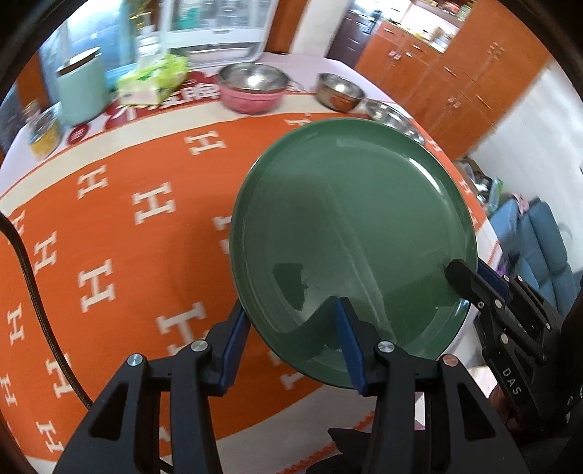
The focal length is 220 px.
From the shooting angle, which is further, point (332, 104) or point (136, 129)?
point (332, 104)

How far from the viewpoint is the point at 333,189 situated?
139mm

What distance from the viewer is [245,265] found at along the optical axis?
0.12 m

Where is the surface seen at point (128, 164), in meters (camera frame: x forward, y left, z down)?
(0.231, 0.220, -0.113)

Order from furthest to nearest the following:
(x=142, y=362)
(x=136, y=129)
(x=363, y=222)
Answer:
(x=136, y=129) → (x=363, y=222) → (x=142, y=362)

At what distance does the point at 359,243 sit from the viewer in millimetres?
137

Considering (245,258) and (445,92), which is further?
(445,92)

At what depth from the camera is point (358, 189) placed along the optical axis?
0.466 ft

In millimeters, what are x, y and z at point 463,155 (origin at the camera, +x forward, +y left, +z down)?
(1281, -1386, -736)

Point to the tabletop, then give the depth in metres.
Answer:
(109, 219), 0.197 metres

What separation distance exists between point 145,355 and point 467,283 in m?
0.27

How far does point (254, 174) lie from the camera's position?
0.407ft

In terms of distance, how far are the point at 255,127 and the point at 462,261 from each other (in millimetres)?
331

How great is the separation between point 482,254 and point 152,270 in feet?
1.98

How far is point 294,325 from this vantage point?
11.5 centimetres

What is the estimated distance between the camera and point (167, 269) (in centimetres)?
19.9

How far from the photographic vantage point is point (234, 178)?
0.27 metres

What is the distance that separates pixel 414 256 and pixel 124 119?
18.03 inches
